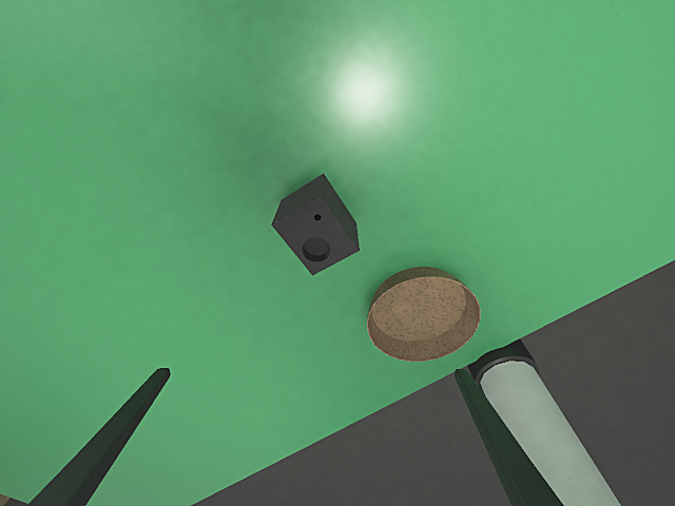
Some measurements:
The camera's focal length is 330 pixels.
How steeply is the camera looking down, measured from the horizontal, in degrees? 59
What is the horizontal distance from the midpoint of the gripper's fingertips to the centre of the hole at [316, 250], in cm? 6.0
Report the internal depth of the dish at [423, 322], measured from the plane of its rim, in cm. 2.9
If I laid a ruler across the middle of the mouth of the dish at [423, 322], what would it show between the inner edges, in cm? 13.4
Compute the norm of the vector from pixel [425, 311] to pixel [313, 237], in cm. 19.7
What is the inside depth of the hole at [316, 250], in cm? 1.3
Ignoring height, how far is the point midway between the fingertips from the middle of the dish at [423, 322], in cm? 21.2
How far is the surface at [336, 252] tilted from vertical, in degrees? 90
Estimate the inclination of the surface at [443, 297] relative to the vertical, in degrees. 90
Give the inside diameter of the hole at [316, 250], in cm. 2.7
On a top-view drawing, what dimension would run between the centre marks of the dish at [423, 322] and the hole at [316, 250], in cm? 17.3
